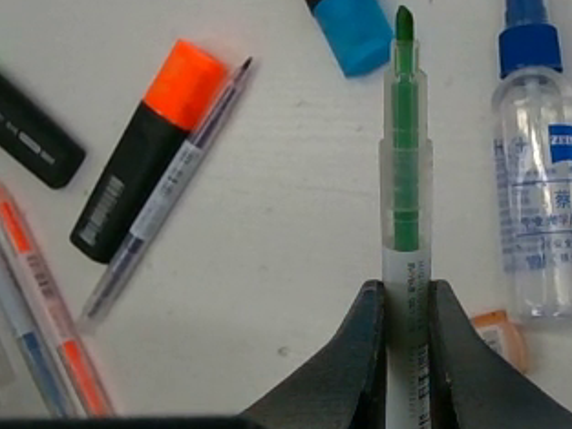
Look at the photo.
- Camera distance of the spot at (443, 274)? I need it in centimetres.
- About 27.6 centimeters.
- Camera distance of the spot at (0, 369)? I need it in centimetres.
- About 36.8 centimeters.
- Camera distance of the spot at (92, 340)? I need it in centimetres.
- About 34.7 centimeters.
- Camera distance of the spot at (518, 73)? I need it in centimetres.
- About 24.5 centimeters.
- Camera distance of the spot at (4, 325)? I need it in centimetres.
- About 37.0 centimeters.
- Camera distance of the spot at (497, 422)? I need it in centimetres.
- About 7.8 centimeters.
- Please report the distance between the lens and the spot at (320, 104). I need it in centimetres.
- About 30.5 centimeters.
